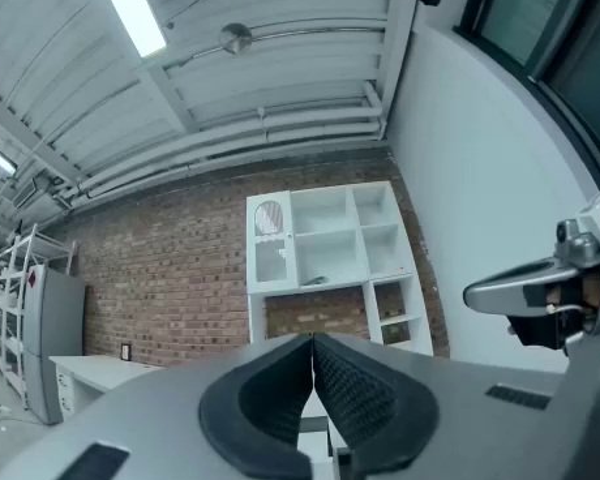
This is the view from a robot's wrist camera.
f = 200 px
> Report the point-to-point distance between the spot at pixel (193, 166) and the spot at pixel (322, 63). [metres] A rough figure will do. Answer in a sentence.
Going straight from the spot at pixel (193, 166) to the spot at pixel (322, 63) covers 1.5 meters.
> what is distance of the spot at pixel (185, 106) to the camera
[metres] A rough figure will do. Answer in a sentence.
In camera coordinates, the spot at pixel (185, 106) has a depth of 1.5 meters.
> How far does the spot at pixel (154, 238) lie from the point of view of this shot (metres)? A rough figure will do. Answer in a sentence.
From where the picture was taken, the spot at pixel (154, 238) is about 1.7 meters away.
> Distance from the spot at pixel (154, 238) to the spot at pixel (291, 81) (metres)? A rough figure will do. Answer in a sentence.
The spot at pixel (291, 81) and the spot at pixel (154, 238) sit about 1.9 meters from each other.
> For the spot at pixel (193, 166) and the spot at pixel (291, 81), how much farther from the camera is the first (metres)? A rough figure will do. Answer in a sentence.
The spot at pixel (193, 166) is farther from the camera than the spot at pixel (291, 81) by 0.3 meters.
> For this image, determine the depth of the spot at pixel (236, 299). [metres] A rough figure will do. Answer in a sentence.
Measured from the camera, the spot at pixel (236, 299) is 1.4 meters away.
